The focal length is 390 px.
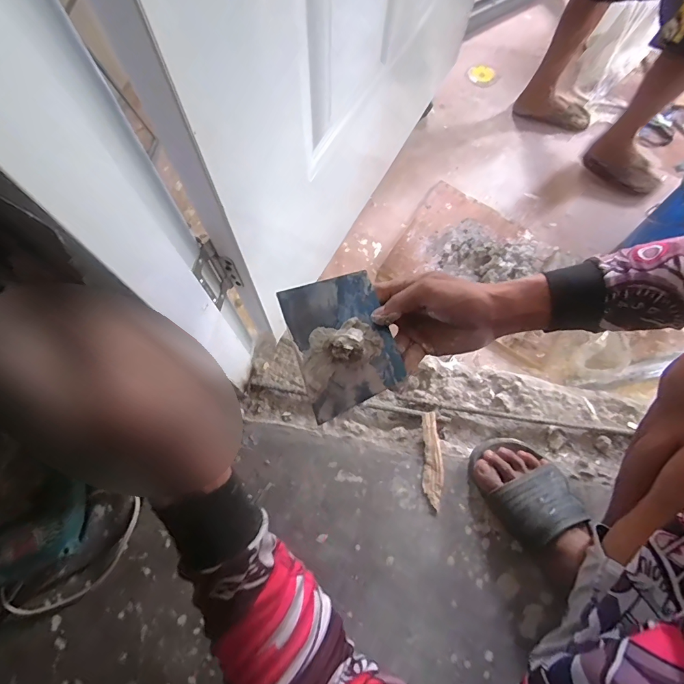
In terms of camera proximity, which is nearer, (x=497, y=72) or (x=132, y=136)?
(x=132, y=136)

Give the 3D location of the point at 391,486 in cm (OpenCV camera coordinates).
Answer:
(7.8, 22.6, 60.5)

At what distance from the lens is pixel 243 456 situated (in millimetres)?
596

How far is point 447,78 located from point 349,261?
78.8cm

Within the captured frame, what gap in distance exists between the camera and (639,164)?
1.122 metres

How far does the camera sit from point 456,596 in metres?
0.563

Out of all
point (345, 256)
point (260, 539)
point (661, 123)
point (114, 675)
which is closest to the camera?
point (260, 539)

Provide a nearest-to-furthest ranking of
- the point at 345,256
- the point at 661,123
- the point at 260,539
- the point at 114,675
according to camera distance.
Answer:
the point at 260,539
the point at 114,675
the point at 345,256
the point at 661,123

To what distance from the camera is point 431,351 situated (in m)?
0.391

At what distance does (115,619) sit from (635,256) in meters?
0.771

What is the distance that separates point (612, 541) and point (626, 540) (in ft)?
0.071

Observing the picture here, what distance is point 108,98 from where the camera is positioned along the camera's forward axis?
9.52 inches

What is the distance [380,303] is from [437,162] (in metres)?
0.947

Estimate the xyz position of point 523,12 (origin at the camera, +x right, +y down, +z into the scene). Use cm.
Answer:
(62.7, -113.8, 133.1)

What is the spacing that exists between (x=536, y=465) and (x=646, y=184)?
3.423 ft

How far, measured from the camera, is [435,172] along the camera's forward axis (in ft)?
3.810

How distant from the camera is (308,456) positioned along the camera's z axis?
610 millimetres

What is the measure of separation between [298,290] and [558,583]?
552mm

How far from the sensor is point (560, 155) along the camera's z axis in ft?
3.827

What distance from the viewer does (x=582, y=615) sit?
386 mm

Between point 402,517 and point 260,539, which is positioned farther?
point 402,517

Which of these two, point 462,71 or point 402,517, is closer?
point 402,517

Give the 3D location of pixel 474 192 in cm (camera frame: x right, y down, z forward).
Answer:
(38.0, -42.9, 110.9)
